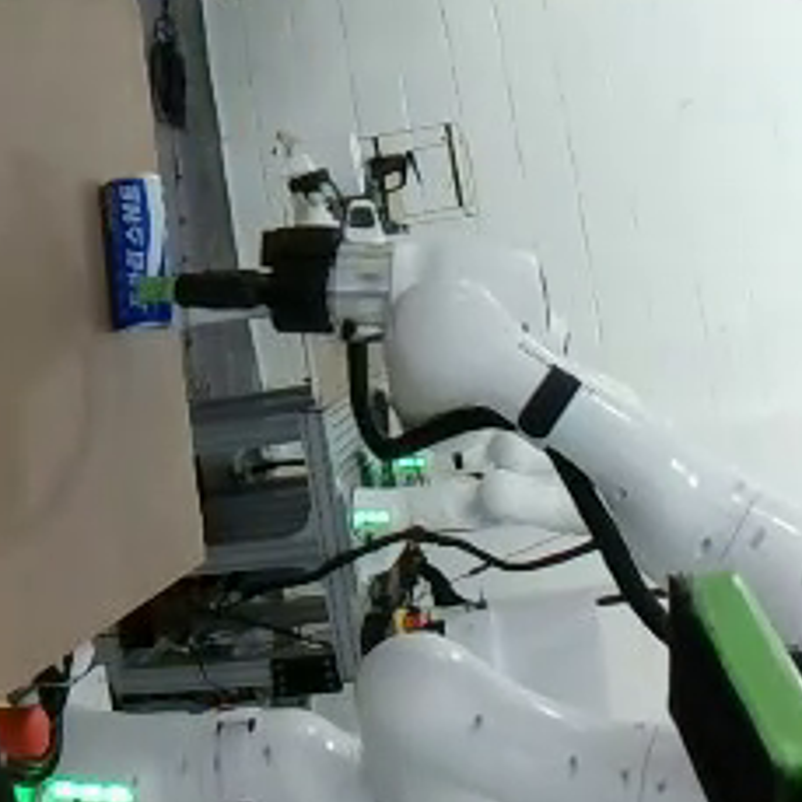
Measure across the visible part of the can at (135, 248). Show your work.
Actual span: about 12.9 cm
Edges: (129, 180), (142, 327)
Apparent span = sqrt((142 - 129)^2 + (327 - 180)^2) = 148 px
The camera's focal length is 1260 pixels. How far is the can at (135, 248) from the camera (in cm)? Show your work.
Distance = focal length * actual span / apparent span = 1260 * 12.9 / 148 = 109.8 cm
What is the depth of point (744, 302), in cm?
446.8
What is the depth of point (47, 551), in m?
0.878
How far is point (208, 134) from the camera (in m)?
5.075
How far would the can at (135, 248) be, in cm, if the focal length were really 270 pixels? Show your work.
Distance = focal length * actual span / apparent span = 270 * 12.9 / 148 = 23.5 cm
